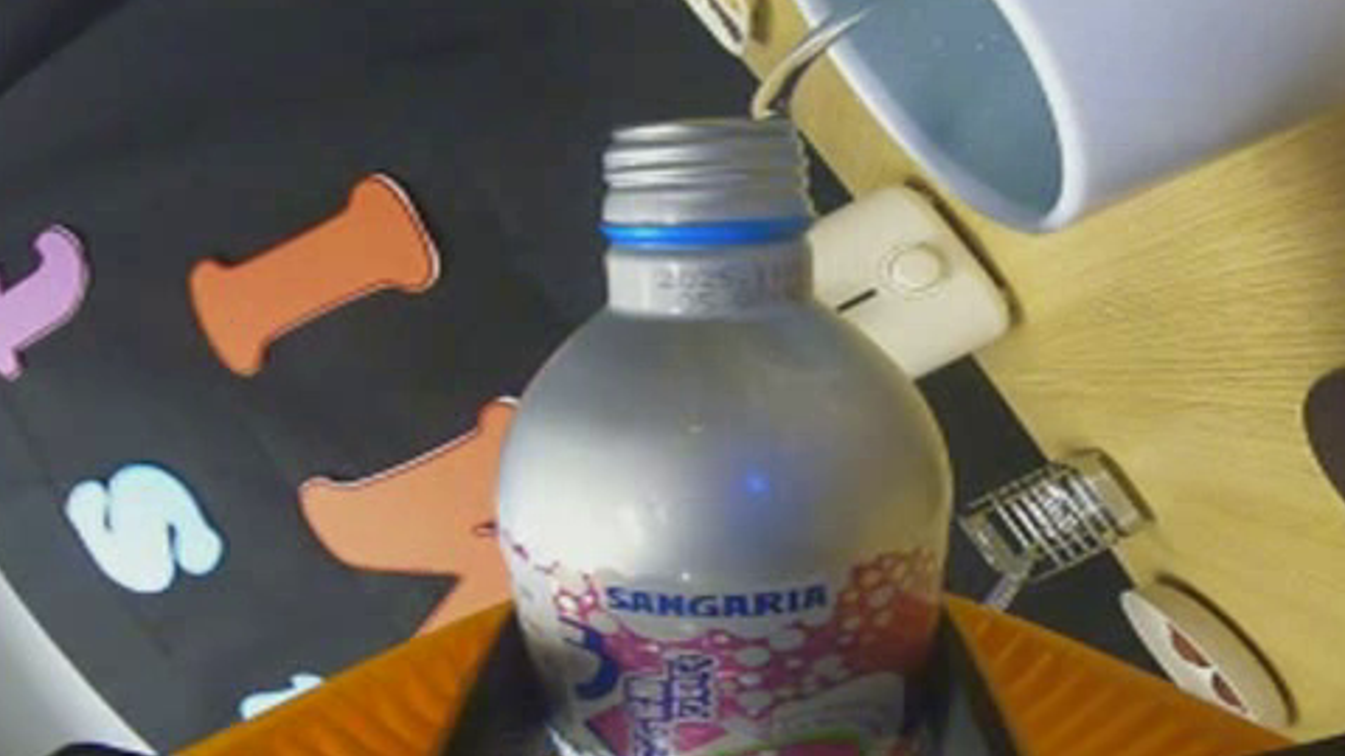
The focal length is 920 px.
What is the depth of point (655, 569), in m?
0.101
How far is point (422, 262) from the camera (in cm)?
89.0
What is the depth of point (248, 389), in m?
0.896
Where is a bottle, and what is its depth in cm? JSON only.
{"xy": [723, 498], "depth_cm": 10.0}
